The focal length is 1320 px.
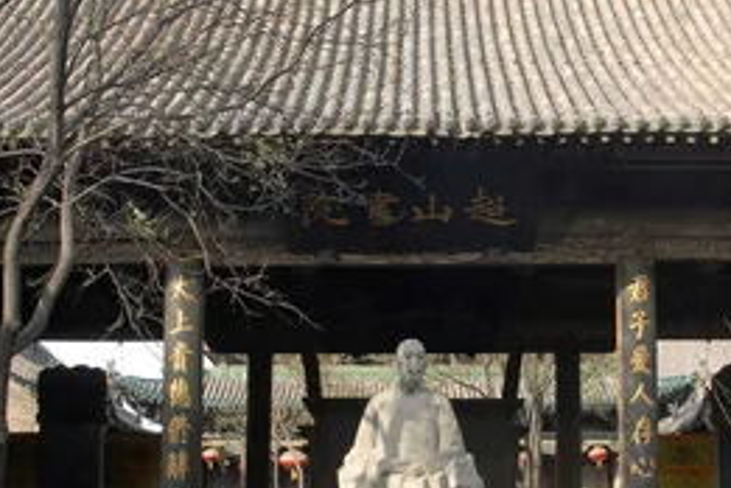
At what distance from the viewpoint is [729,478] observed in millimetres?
15818

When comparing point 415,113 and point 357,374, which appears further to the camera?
point 357,374

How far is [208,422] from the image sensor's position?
2613cm

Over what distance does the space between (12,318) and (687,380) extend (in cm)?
1708

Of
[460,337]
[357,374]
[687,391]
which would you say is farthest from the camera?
[357,374]

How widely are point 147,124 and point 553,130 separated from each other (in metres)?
3.39

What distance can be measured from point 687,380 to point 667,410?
1.13 metres

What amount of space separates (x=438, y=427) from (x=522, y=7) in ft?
28.2

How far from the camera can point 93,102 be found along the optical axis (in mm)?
7716

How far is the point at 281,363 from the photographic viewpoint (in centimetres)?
2768

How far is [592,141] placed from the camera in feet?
36.0

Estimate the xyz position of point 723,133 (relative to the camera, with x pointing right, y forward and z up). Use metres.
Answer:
(2.92, 10.77, 0.90)

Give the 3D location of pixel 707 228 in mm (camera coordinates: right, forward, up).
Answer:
(3145, 12094, 141)

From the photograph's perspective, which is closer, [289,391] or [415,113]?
[415,113]

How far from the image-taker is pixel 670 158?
1179 cm

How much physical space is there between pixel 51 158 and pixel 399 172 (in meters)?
5.44

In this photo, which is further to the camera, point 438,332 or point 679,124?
point 438,332

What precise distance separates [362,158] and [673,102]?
2.89 m

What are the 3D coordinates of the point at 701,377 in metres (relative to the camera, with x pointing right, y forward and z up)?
(4.89, 18.94, -1.93)

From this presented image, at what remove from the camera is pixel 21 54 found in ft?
46.8

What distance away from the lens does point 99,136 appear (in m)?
7.55

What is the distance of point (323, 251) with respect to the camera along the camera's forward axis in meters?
12.3

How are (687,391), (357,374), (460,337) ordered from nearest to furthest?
(460,337) → (687,391) → (357,374)
